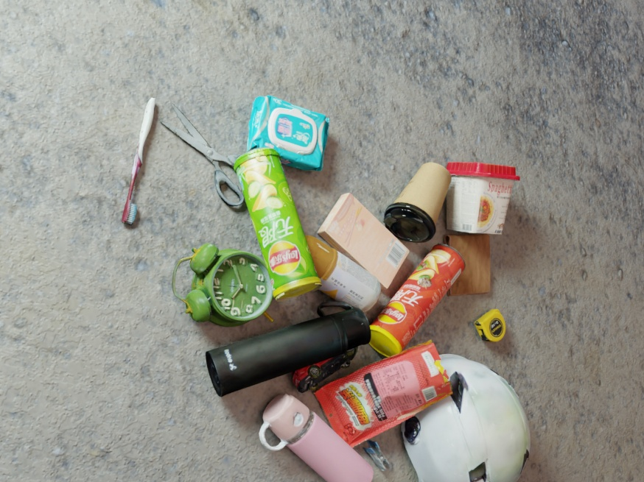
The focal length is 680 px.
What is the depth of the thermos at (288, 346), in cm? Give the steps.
Edge pixels: (209, 375), (369, 322)
True size across the view ≈ 25.1 cm
Size in pixels = √((369 − 209)² + (375 − 322)²) = 169 px
Depth = focal length × true size / size in pixels = 680 × 25.1 / 169 = 101.0 cm
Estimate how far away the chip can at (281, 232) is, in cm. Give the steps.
Edge pixels: (253, 148), (298, 295)
True size across the view ≈ 22.3 cm
Size in pixels = √((298 − 253)² + (295 − 148)²) = 154 px
Depth = focal length × true size / size in pixels = 680 × 22.3 / 154 = 98.5 cm
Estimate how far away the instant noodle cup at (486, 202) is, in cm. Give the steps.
Edge pixels: (446, 197), (510, 197)
True size across the view ≈ 11.7 cm
Size in pixels = 510 − 446 = 64 px
Depth = focal length × true size / size in pixels = 680 × 11.7 / 64 = 124.3 cm
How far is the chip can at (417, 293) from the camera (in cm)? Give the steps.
Edge pixels: (454, 249), (375, 351)
True size across the view ≈ 22.1 cm
Size in pixels = √((454 − 375)² + (351 − 249)²) = 129 px
Depth = focal length × true size / size in pixels = 680 × 22.1 / 129 = 116.5 cm
